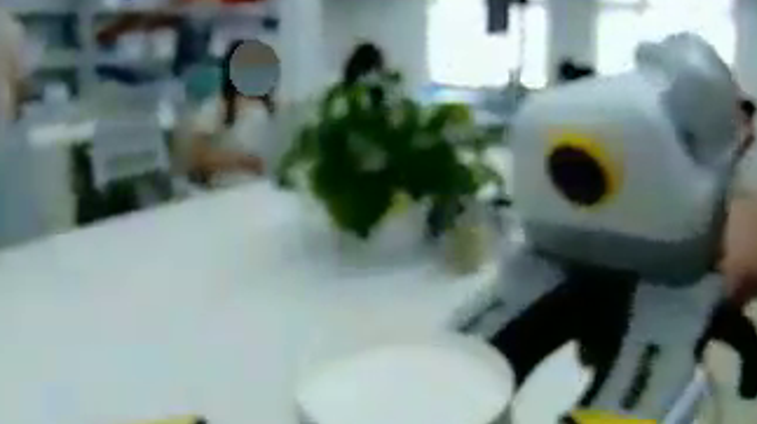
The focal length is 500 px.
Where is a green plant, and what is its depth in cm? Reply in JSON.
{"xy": [378, 148], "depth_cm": 77.3}
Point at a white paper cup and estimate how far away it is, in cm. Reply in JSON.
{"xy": [404, 422], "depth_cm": 9.9}
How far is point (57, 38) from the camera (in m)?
4.161
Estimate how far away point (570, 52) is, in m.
5.064
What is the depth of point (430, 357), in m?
0.126
